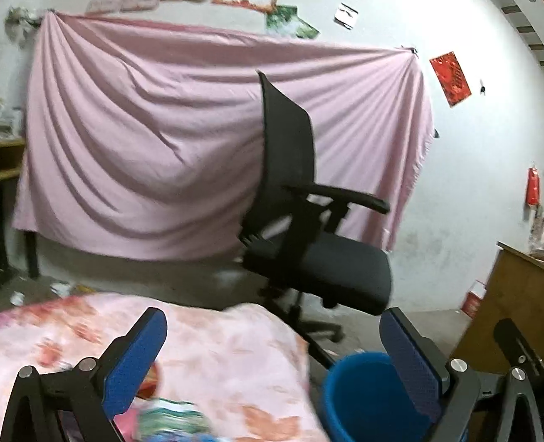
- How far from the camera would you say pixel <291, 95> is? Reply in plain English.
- 96 centimeters, roughly.
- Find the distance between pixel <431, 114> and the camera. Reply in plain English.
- 98 centimeters, roughly.
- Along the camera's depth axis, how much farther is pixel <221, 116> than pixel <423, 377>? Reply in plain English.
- It's 85 centimeters deeper.
